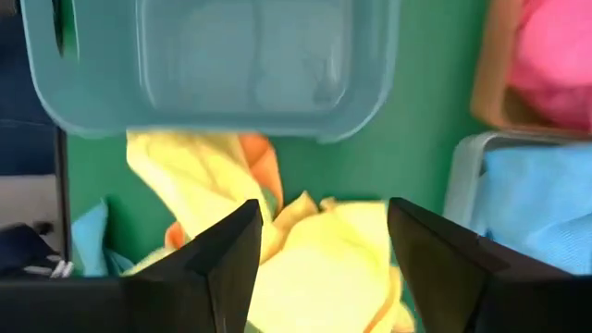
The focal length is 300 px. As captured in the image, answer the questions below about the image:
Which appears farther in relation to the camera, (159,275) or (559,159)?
(559,159)

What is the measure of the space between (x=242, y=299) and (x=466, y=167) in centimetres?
29.2

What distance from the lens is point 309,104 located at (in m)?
0.329

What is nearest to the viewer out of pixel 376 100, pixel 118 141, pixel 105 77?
pixel 376 100

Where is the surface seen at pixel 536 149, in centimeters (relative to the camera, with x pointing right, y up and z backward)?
(19.8, 1.4, -24.3)

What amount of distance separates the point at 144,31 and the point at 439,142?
1.157 ft

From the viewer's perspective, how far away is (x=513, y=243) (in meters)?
0.263

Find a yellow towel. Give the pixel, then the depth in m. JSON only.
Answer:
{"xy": [324, 269], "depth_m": 0.287}

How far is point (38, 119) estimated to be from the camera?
470 mm

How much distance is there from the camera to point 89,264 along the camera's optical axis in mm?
361

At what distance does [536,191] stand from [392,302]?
16.7 centimetres

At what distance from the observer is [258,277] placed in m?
0.280

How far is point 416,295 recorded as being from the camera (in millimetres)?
86

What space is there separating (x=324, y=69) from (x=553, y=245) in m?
0.257

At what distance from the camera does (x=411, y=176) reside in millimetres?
336

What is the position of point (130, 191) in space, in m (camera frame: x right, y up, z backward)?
(-0.206, -0.030, -0.374)

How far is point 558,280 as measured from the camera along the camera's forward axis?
0.045 m

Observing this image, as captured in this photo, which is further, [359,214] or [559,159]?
[359,214]
